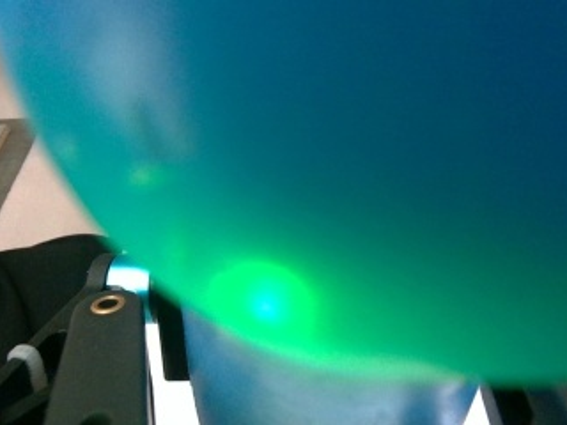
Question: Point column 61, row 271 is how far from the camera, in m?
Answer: 0.390 meters

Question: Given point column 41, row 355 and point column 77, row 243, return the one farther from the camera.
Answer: Point column 77, row 243

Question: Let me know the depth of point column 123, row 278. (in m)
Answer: 0.092 meters

